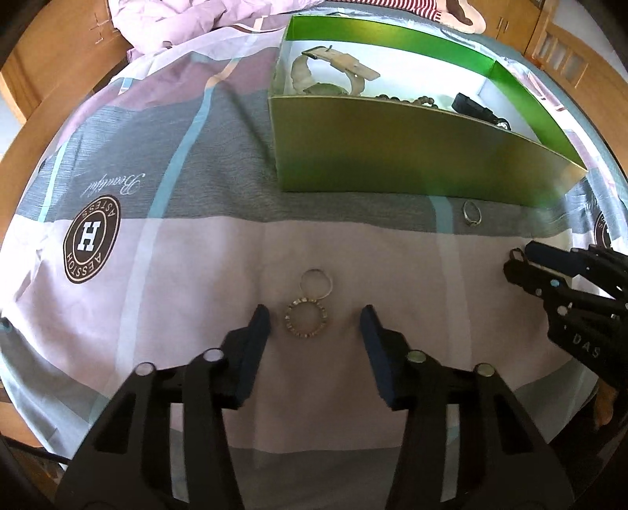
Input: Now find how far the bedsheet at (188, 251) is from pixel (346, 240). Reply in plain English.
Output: The distance separating pixel (346, 240) and the bedsheet at (188, 251) is roughly 9.7 centimeters.
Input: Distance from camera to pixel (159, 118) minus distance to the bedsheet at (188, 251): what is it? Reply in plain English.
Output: Pixel (159, 118) is more remote from the camera than the bedsheet at (188, 251) by 5.8 centimeters.
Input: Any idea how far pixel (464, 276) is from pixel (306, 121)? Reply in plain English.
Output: Measured in 3D, the distance from pixel (464, 276) to pixel (306, 121) is 13.2 centimeters.
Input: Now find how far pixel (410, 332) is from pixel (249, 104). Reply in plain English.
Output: The distance of pixel (249, 104) from pixel (410, 332) is about 23.1 centimeters.
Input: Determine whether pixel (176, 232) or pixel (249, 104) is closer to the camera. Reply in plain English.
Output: Measured from the camera, the closer of pixel (176, 232) and pixel (249, 104) is pixel (176, 232).
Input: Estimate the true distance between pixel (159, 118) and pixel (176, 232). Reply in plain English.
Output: In the real scene, pixel (159, 118) and pixel (176, 232) are separated by 16.2 centimeters, point to point.
